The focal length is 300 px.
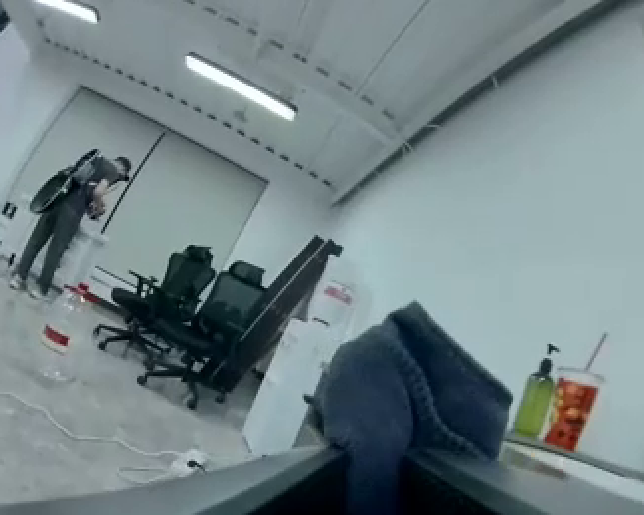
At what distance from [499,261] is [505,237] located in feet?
0.34

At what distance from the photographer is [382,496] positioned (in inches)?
3.05

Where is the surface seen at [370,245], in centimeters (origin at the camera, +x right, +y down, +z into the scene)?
(35.8, -9.3, 219.6)

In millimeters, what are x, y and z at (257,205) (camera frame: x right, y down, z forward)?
(-832, -668, 3896)

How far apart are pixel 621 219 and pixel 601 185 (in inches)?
6.15

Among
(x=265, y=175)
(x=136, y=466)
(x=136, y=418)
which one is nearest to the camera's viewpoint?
(x=136, y=466)

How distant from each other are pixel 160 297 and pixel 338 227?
2.00 metres

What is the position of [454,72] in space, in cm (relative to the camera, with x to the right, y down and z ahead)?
(87.2, -134.9, 185.5)

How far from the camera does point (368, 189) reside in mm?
3051

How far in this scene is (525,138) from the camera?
1.10 m

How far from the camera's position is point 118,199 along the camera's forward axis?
3.56 m

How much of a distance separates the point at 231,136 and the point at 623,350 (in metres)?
4.38

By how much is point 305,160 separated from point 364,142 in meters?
1.08

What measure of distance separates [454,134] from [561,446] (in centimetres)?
196.0

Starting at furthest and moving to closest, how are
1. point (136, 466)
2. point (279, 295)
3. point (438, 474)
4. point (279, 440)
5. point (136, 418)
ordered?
point (279, 295), point (279, 440), point (136, 418), point (136, 466), point (438, 474)

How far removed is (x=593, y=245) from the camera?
0.60 metres

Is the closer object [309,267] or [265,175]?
[309,267]

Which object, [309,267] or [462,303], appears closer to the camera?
[462,303]

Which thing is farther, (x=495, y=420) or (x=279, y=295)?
(x=279, y=295)

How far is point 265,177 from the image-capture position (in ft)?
13.03

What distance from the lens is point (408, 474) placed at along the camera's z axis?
78 mm

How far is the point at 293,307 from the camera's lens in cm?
268.6

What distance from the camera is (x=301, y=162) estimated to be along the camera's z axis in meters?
3.92
